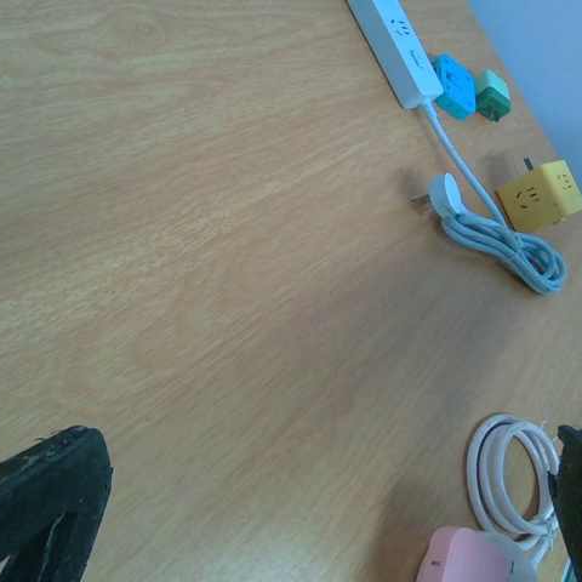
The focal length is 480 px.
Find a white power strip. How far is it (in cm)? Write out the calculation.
Position in the image: (382, 18)
Endpoints: (376, 58), (416, 36)
Span in the image = √((416 − 376)² + (58 − 36)²) = 46 px
Physical span ≈ 4.7 cm
Depth = focal length × physical span / span in the image = 480 × 4.7 / 46 = 49.0 cm
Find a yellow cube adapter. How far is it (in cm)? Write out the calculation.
Position in the image: (541, 197)
Endpoints: (527, 168), (552, 223)
Span in the image = √((552 − 527)² + (223 − 168)²) = 60 px
Physical span ≈ 6.3 cm
Depth = focal length × physical span / span in the image = 480 × 6.3 / 60 = 50.4 cm
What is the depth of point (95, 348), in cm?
23.7
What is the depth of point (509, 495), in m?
0.381
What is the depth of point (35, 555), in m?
0.076
